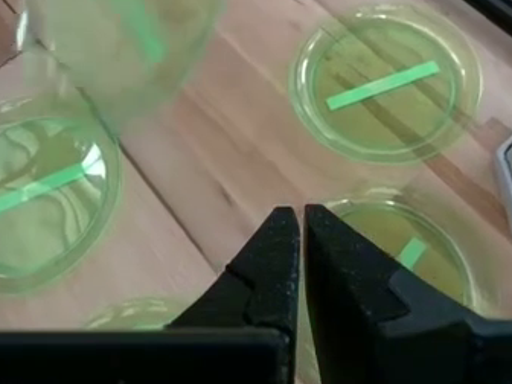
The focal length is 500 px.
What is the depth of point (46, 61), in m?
0.43
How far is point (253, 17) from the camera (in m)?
0.47
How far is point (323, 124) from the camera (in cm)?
42.0
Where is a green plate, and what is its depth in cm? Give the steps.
Pixel: (386, 78)
Opposite edges: (290, 84), (480, 84)
Span in the image = 480 - 290 = 190 px
Real span: about 16.0 cm
Depth = focal length * real span / span in the image = 500 * 16.0 / 190 = 42.1 cm
